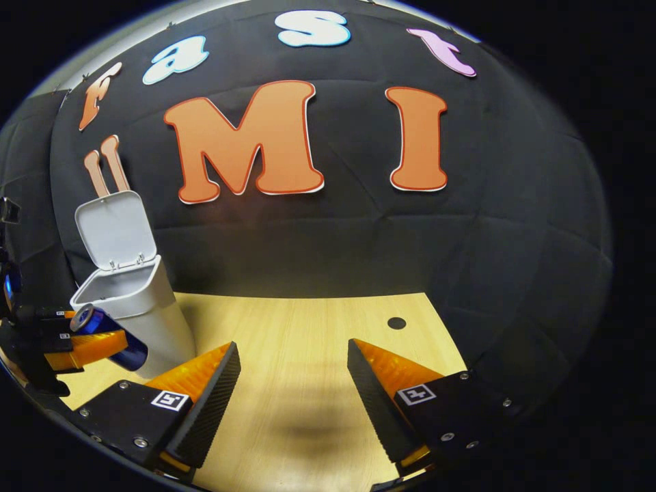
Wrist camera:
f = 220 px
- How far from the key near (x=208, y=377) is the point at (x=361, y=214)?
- not in the image
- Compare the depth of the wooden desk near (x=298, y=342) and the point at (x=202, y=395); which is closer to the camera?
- the point at (x=202, y=395)
